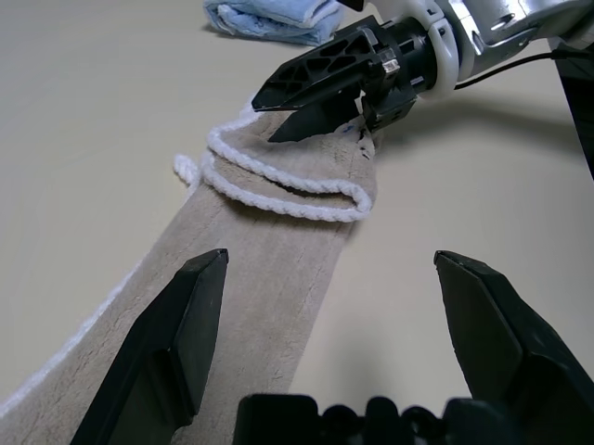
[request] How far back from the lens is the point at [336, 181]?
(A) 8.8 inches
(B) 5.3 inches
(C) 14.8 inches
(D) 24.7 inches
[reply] (A) 8.8 inches
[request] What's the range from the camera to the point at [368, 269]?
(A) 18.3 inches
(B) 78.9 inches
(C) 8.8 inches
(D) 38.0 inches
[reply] (C) 8.8 inches
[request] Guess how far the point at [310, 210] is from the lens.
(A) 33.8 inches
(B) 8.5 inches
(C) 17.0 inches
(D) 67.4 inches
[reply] (B) 8.5 inches
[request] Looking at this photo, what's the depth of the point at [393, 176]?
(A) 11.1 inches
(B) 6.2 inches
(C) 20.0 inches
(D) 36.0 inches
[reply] (A) 11.1 inches
